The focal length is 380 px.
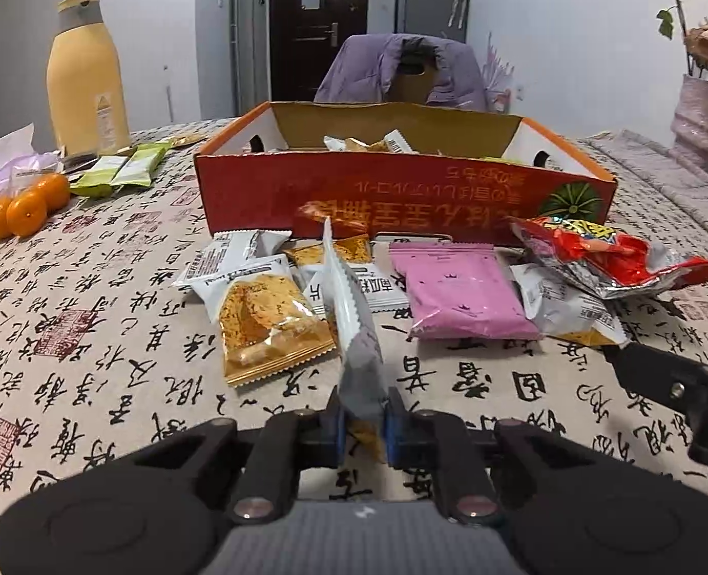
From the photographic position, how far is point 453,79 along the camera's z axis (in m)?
1.098

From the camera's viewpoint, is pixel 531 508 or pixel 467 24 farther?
pixel 467 24

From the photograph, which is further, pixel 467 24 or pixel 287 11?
pixel 287 11

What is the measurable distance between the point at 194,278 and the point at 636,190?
590mm

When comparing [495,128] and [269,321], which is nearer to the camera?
[269,321]

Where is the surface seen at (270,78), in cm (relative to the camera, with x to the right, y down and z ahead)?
(-103.9, -258.4, 415.6)

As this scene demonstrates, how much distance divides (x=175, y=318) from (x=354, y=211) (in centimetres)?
14.4

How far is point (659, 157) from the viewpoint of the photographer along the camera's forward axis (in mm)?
592

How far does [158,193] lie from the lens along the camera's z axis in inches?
14.97

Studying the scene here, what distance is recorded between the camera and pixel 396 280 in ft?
0.819

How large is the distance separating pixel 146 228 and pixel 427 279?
0.840ft

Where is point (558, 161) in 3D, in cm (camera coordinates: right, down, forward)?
(20.6, -13.1, 33.6)

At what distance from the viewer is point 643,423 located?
151mm

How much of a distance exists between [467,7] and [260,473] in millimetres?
3312

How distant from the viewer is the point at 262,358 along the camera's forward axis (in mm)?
180

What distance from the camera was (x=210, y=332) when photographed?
207mm

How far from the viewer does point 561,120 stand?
4.361 feet

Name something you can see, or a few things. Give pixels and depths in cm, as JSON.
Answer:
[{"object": "grey-white snack packet", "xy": [355, 340], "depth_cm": 10.3}, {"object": "purple jacket", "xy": [359, 68], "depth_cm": 110.7}, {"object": "pink packet", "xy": [460, 294], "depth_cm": 20.3}, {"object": "yellow bottle", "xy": [86, 74], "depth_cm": 42.3}, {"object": "crumpled red bag", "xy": [606, 256], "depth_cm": 18.6}, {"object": "open red cardboard box", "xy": [401, 202], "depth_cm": 26.8}]
